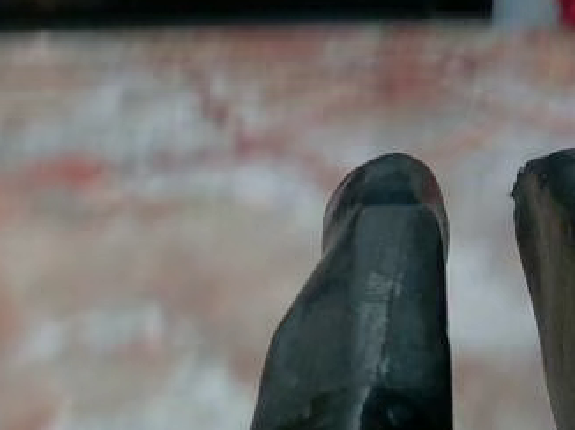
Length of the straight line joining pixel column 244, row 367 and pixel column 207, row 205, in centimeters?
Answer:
~15.2 centimeters
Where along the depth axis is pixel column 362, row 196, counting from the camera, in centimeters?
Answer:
~8.5 centimeters
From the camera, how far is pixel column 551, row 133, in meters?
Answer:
~0.489 meters
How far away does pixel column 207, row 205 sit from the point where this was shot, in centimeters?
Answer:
~42.8 centimeters
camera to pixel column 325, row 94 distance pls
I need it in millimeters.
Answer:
~596 millimeters
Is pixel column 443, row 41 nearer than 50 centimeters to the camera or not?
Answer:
nope
